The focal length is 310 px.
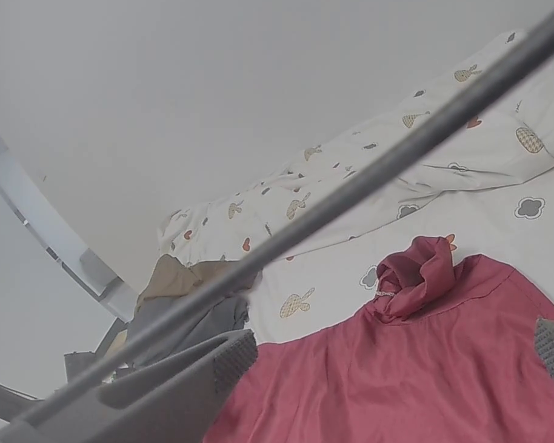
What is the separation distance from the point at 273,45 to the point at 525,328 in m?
1.063

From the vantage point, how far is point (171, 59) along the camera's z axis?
3.761 feet

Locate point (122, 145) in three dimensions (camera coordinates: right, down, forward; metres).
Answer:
(-0.752, -0.333, 1.501)

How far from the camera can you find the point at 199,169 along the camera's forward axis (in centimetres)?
141.9

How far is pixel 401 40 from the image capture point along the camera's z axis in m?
0.835

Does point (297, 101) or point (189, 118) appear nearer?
point (297, 101)

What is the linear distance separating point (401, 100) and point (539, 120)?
0.628m

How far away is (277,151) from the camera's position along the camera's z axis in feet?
4.009

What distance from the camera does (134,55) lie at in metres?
1.193

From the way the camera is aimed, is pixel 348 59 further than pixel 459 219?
Yes

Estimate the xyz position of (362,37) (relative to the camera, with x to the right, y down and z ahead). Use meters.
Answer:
(0.238, -0.586, 0.875)

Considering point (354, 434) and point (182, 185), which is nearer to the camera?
point (354, 434)

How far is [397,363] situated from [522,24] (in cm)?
106.4

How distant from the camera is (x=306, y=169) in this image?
1039mm

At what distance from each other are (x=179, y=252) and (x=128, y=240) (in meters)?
0.801

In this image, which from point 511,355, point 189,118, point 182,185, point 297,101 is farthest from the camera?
point 182,185

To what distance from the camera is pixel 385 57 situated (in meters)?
0.884

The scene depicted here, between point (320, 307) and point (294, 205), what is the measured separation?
12.25 inches

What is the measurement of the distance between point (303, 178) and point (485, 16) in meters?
0.779

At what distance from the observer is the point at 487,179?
0.424 metres

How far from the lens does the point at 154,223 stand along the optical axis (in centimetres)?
175.7

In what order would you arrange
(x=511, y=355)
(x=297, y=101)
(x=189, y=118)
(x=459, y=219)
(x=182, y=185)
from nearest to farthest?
1. (x=511, y=355)
2. (x=459, y=219)
3. (x=297, y=101)
4. (x=189, y=118)
5. (x=182, y=185)

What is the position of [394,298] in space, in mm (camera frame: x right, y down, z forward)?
(137, 97, 362)
